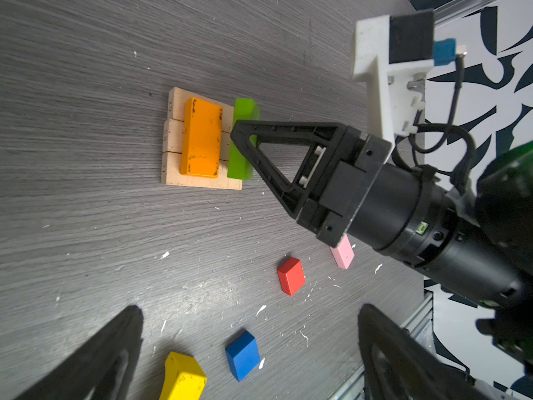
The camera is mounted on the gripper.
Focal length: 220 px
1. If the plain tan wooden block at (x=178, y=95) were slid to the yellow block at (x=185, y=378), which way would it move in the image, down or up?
down
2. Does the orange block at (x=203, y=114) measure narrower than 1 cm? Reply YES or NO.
NO
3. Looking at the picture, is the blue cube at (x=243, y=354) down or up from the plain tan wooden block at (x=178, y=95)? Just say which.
down
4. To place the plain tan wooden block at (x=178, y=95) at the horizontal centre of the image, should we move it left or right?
right
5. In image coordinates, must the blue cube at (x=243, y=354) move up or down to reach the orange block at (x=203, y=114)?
up
